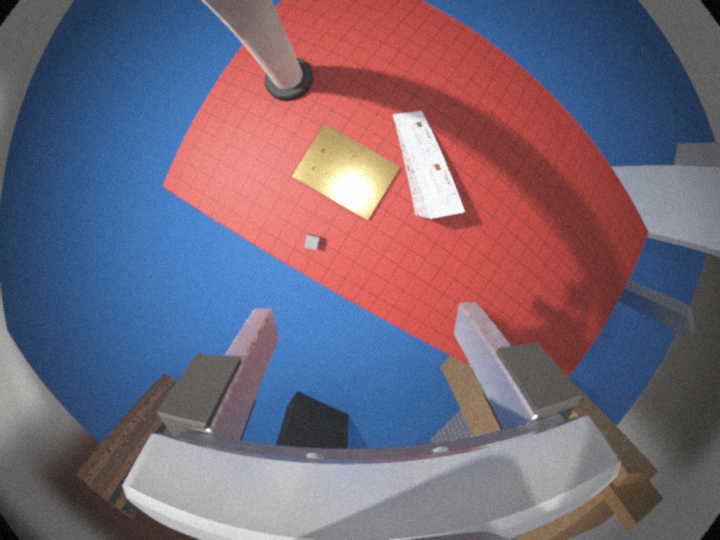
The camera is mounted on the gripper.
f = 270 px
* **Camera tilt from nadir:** 14 deg
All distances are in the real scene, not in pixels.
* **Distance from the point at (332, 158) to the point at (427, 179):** 0.166 metres
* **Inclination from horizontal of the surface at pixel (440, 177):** 28 deg
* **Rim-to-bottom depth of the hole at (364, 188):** 0.008 metres
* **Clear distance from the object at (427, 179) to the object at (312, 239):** 0.174 metres
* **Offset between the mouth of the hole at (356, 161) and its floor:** 0.005 metres
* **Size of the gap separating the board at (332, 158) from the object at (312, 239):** 0.068 metres
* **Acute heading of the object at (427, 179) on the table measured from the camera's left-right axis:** 78 deg
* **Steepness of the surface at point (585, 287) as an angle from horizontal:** 0 deg
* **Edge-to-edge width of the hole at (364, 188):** 0.049 metres
